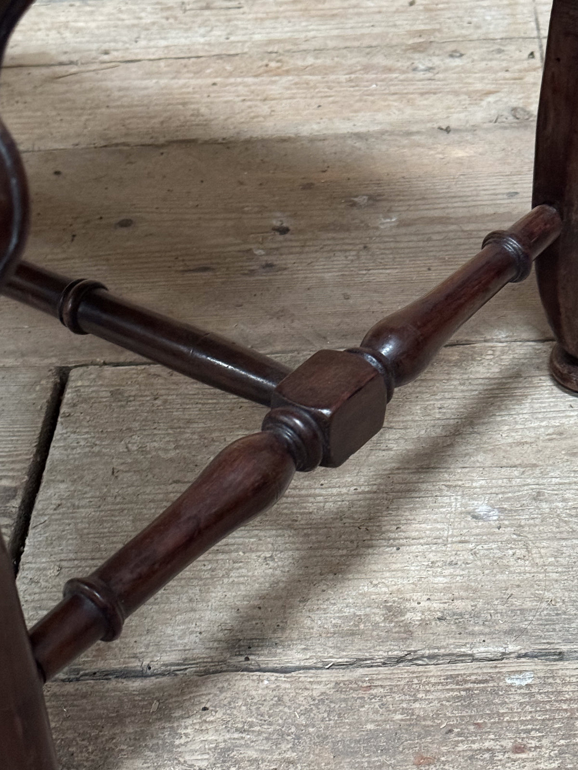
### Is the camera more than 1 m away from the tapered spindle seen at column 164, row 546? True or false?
false

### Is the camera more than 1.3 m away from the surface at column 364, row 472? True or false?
false

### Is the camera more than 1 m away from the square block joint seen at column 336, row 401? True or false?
false

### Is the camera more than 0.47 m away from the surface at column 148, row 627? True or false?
true

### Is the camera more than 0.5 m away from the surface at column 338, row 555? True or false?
true

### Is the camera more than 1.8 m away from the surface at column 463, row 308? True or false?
false

